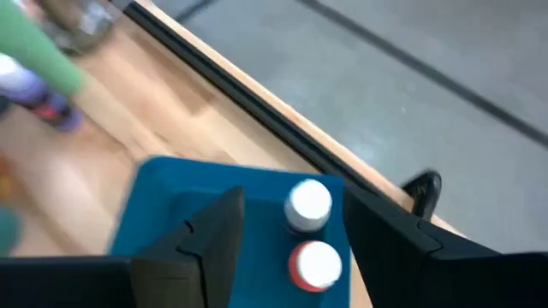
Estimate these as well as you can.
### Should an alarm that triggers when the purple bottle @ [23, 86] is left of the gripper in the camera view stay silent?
no

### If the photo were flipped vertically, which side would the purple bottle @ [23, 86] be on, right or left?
left

